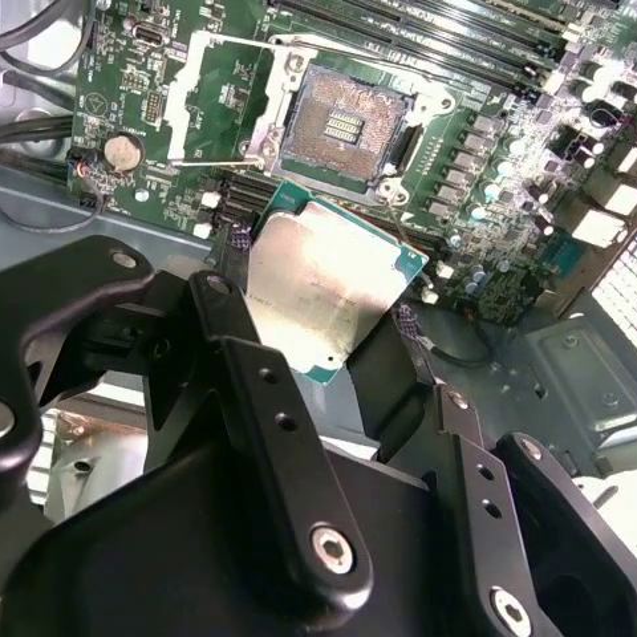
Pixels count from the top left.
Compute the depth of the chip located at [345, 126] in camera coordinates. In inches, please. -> 11.2 inches
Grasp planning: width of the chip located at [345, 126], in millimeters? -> 58 millimeters
